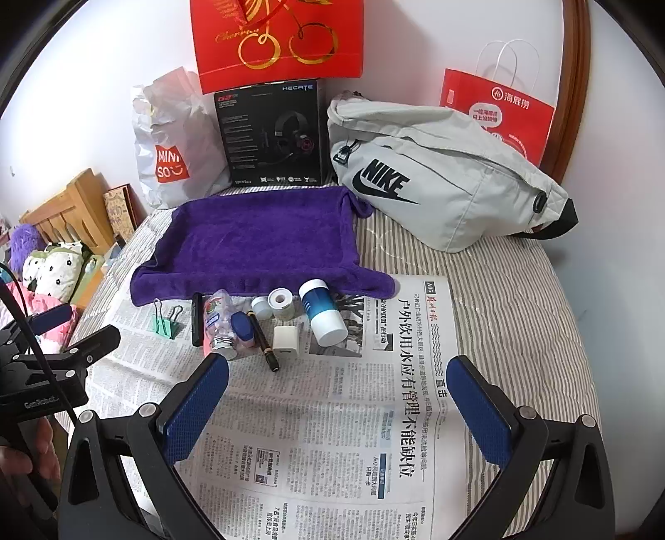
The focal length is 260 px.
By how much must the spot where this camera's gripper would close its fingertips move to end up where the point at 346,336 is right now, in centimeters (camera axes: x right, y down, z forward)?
(0.8, 2.4, 15.3)

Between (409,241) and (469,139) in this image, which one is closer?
(469,139)

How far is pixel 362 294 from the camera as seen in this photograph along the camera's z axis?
1.066ft

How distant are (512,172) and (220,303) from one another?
0.394 meters

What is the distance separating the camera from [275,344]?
0.262 metres

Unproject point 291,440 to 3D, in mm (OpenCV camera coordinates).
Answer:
(-45, 152, 209)

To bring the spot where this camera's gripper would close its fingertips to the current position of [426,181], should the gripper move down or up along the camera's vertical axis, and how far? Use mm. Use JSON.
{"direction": "up", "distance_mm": 180}

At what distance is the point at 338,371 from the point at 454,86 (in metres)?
0.493

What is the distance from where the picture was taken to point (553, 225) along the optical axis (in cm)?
34.3

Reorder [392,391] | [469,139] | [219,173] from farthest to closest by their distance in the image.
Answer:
[219,173], [469,139], [392,391]

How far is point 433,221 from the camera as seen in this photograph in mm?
348

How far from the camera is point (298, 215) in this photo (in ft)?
1.442

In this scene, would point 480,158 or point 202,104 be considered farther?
point 202,104

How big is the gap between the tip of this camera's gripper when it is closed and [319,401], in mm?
130

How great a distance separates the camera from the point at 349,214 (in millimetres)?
386

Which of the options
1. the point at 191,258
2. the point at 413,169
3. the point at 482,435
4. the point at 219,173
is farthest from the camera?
the point at 219,173

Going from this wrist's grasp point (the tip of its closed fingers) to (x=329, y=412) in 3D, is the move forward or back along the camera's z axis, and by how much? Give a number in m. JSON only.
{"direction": "forward", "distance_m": 0.092}

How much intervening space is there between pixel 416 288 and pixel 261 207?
1.025 ft

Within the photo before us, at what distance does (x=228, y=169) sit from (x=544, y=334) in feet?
2.243

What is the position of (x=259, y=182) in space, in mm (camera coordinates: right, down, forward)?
(-173, -221, 518)

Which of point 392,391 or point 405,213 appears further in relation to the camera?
point 405,213

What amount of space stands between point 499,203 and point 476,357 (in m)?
0.199

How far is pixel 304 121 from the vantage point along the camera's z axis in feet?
1.327

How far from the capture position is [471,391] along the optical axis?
3.28 inches

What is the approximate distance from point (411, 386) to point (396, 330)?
72 mm

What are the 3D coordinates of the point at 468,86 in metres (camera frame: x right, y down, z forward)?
(0.227, -0.342, 0.301)

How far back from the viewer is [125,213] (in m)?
0.648
